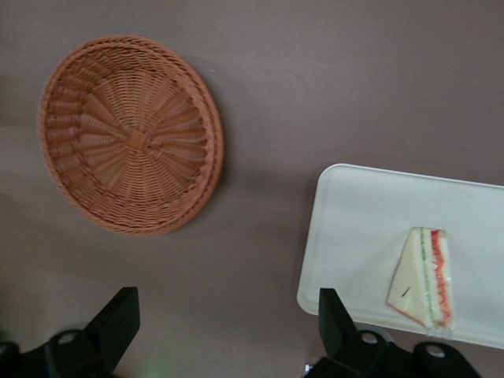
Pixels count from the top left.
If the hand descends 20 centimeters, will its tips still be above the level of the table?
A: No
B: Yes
B
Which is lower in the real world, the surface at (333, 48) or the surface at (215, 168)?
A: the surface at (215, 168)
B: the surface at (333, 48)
B
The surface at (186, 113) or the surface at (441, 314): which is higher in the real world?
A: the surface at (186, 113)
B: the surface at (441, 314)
B
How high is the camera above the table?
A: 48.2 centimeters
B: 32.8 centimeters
A
